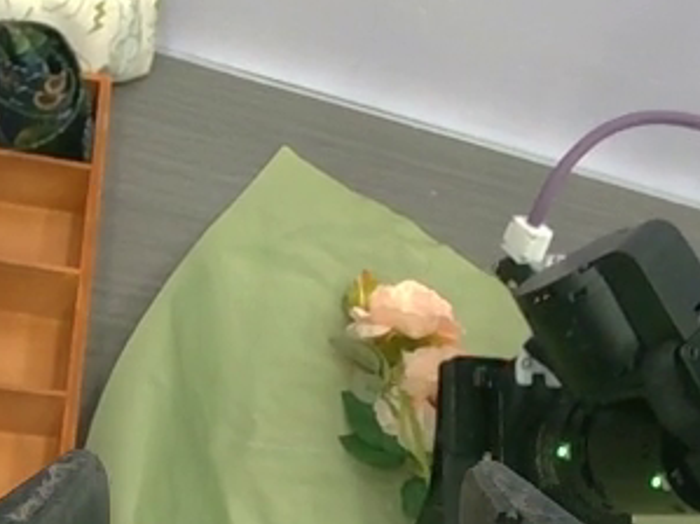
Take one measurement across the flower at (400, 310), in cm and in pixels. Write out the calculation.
Physical span ≈ 6.5 cm
Endpoints: (349, 307), (452, 313)
Apparent span = sqrt((452 - 349)^2 + (313 - 307)^2) = 103 px
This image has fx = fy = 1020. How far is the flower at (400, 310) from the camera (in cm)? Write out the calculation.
Distance from the camera = focal length * physical span / apparent span = 1020 * 6.5 / 103 = 64.4 cm
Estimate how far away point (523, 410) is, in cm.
48.0
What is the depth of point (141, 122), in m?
0.732
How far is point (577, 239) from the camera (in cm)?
80.6
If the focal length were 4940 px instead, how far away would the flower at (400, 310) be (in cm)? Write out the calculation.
Distance from the camera = focal length * physical span / apparent span = 4940 * 6.5 / 103 = 311.7 cm
